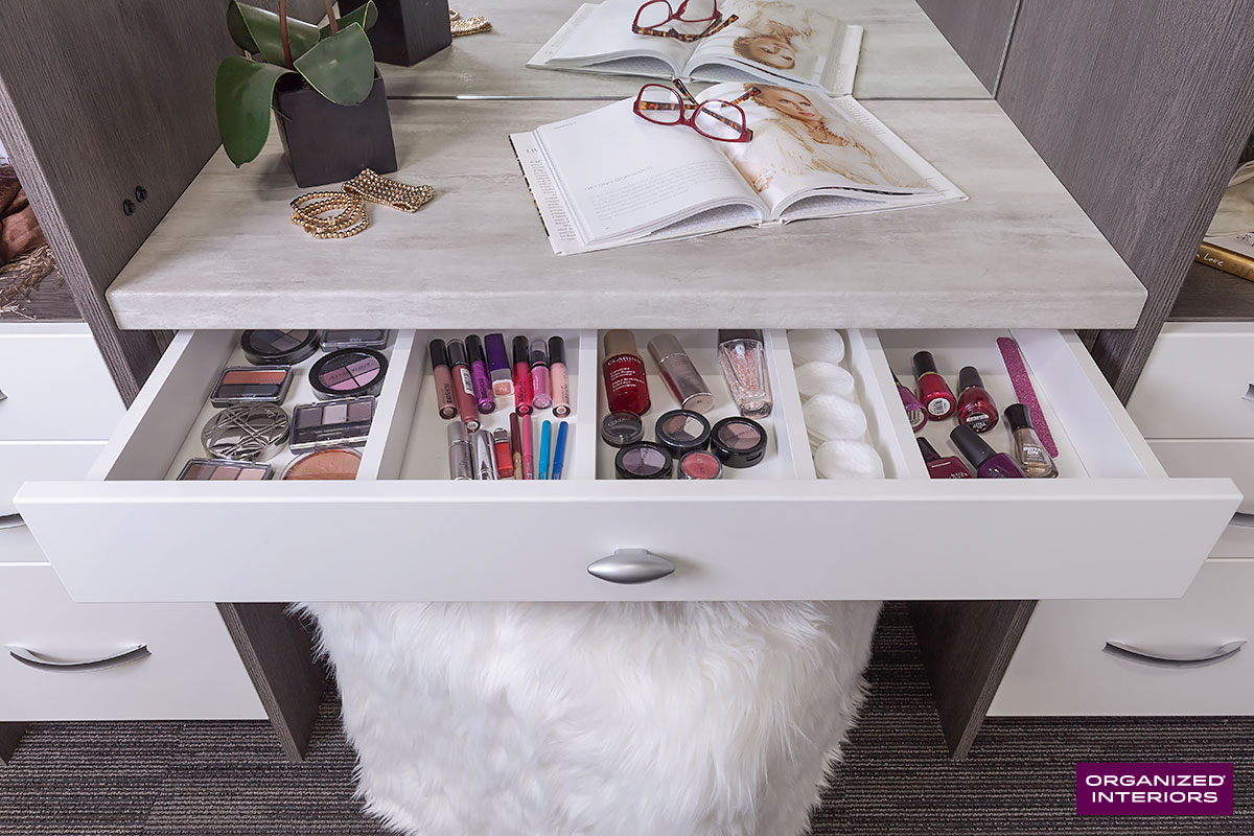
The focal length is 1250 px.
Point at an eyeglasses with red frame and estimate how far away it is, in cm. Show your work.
Pixel: (702, 114)
Edge pixels: (635, 98), (752, 132)
Span in pixels = sqrt((752 - 635)^2 + (132 - 98)^2) = 122 px
Real span: about 12.9 cm
Distance from the camera = focal length * real span / span in pixels = 1250 * 12.9 / 122 = 132.2 cm
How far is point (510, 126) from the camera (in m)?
1.373
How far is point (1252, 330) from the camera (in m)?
1.203
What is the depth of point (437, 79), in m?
1.453
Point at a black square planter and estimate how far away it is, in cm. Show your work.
Pixel: (332, 133)
Edge pixels: (275, 114), (395, 153)
Span in pixels = sqrt((395 - 275)^2 + (153 - 114)^2) = 126 px
Real span: about 12.6 cm
Distance from the camera = focal length * real span / span in pixels = 1250 * 12.6 / 126 = 125.0 cm
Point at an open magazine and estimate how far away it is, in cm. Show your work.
Pixel: (720, 177)
Edge pixels: (528, 181), (953, 184)
Span in pixels = sqrt((953 - 528)^2 + (184 - 181)^2) = 425 px
Real span: about 42.1 cm
Distance from the camera = focal length * real span / span in pixels = 1250 * 42.1 / 425 = 123.8 cm
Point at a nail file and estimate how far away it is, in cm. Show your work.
Pixel: (1026, 391)
Edge pixels: (1002, 338), (1053, 455)
Span in pixels = sqrt((1053 - 1002)^2 + (455 - 338)^2) = 128 px
Real span: about 12.9 cm
Distance from the camera = focal length * real span / span in pixels = 1250 * 12.9 / 128 = 126.0 cm
